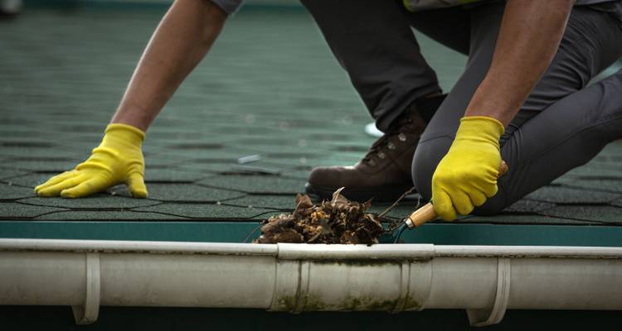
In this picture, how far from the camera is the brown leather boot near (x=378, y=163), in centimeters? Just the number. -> 261.0
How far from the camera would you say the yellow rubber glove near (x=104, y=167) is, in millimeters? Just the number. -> 2494
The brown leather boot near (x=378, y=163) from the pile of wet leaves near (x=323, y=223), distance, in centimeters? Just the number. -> 54.7
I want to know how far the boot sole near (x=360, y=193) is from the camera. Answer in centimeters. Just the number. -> 259.8
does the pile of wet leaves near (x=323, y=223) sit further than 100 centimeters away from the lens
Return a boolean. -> True
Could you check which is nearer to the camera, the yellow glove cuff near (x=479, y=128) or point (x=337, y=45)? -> yellow glove cuff near (x=479, y=128)
